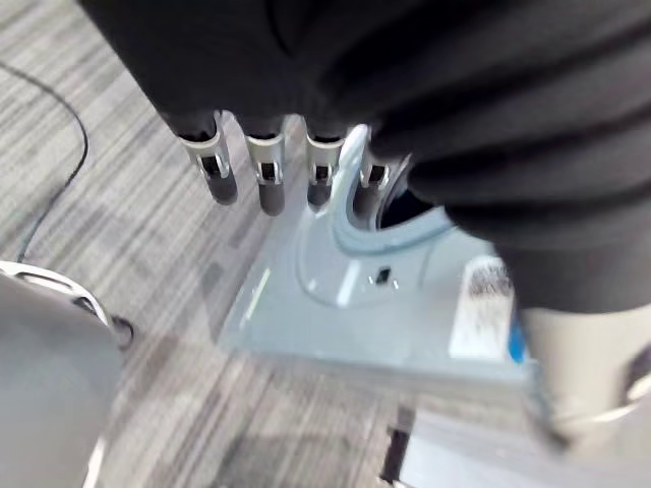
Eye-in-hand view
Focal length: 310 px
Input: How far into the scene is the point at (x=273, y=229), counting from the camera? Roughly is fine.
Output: 0.72 m
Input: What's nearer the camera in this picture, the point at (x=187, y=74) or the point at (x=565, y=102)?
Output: The point at (x=565, y=102)
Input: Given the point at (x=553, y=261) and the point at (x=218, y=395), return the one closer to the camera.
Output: The point at (x=553, y=261)
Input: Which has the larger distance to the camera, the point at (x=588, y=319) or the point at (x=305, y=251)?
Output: The point at (x=305, y=251)
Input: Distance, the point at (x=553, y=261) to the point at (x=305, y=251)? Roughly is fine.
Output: 0.42 m
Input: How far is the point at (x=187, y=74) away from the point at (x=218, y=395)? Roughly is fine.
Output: 0.66 m
